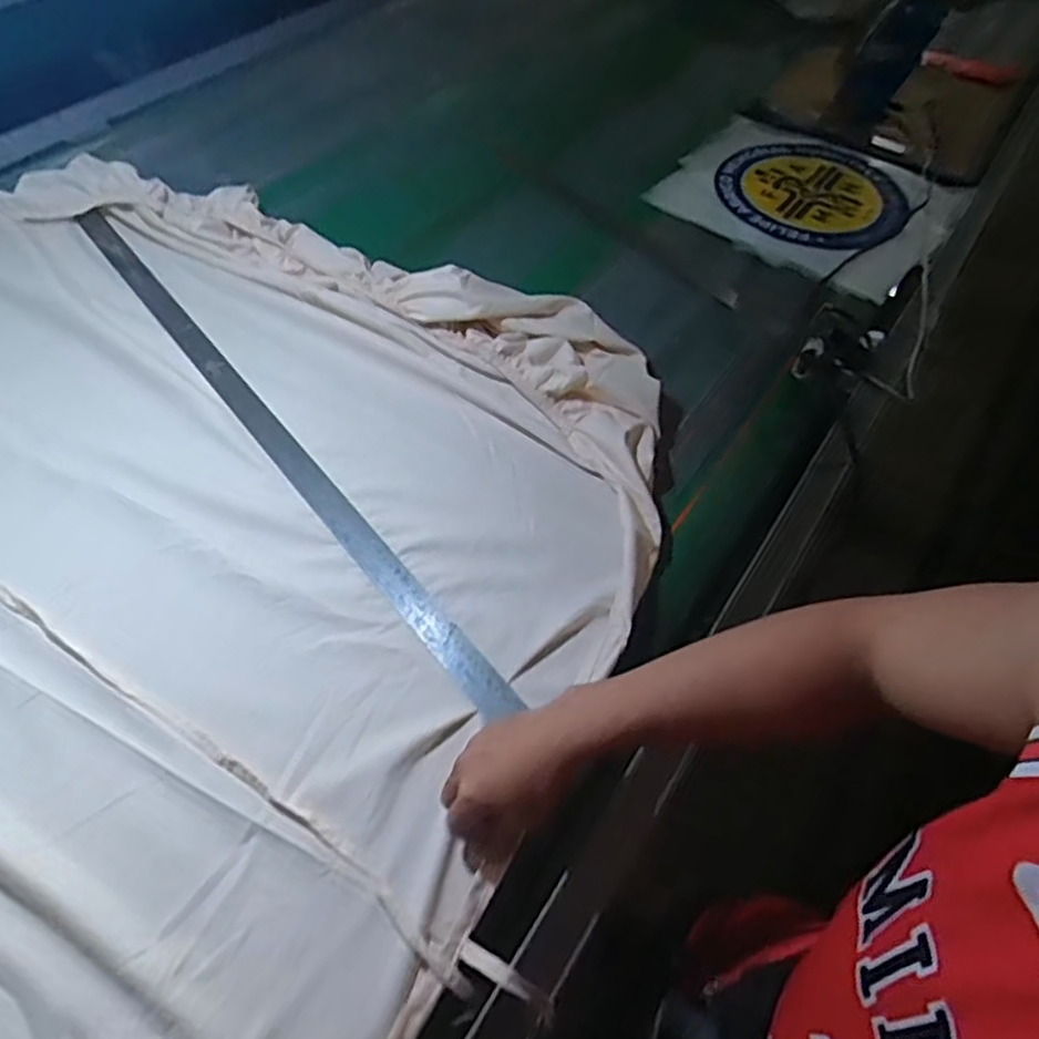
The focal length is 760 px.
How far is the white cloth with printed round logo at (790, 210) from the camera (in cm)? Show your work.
Endpoints: (677, 165), (936, 248)
Physical size ≈ 42.5 cm
Size in the image = √((936 - 677)² + (248 - 165)²) = 272 px
Depth = focal length × physical size / size in the image = 760 × 42.5 / 272 = 118.8 cm
